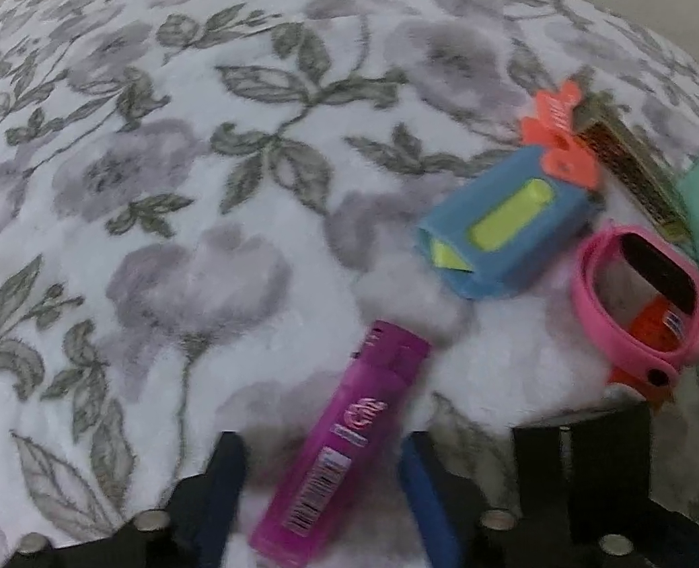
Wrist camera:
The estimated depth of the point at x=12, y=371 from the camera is 5 in.
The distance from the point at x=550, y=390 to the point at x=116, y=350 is 6 in.
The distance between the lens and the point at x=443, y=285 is 6 in.
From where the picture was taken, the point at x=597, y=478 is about 4 in away.
